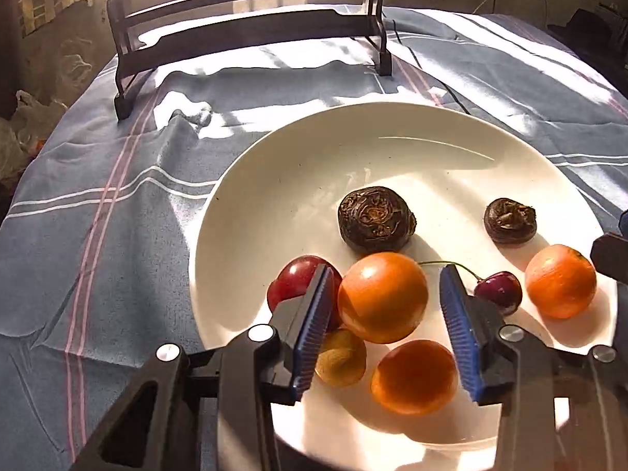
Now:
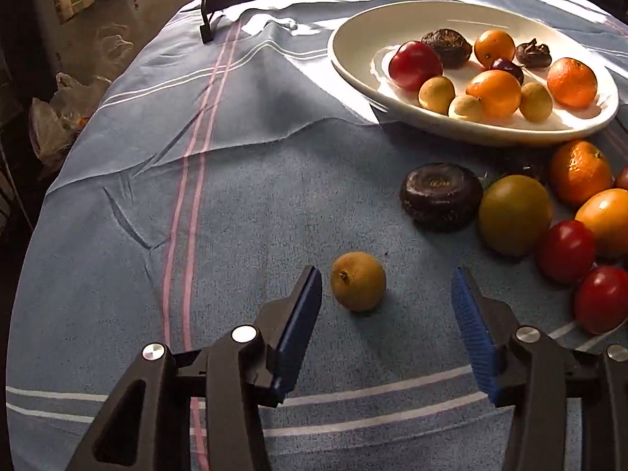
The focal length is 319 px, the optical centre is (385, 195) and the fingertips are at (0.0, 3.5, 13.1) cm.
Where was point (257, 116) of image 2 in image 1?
[127, 312]
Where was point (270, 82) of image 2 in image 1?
[142, 250]
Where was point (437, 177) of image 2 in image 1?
out of view
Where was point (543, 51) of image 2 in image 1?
[526, 219]
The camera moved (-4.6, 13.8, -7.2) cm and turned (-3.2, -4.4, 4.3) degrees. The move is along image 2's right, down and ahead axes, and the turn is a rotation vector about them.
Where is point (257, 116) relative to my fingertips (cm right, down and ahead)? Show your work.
Same point in image 1: (127, 312)
Lens distortion: too large to triangulate
Depth by eye: about 22.6 cm
Right of the camera: about -9.9 cm
Down from the camera: about -6.1 cm
Offset = (right, down, depth) - fingertips = (-9.9, -6.1, 22.6) - (0.0, 3.5, 13.1) = (-9.9, -9.6, 9.5) cm
Would closing now pinch that exact spot? no
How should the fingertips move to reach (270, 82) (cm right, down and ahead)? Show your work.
Same point in image 1: (142, 250)
Lens distortion: too large to triangulate
Depth by eye: about 24.6 cm
Right of the camera: about -9.8 cm
Down from the camera: about -9.6 cm
Offset = (right, down, depth) - fingertips = (-9.8, -9.6, 24.6) - (0.0, 3.5, 13.1) = (-9.8, -13.1, 11.5) cm
Would closing now pinch that exact spot? no
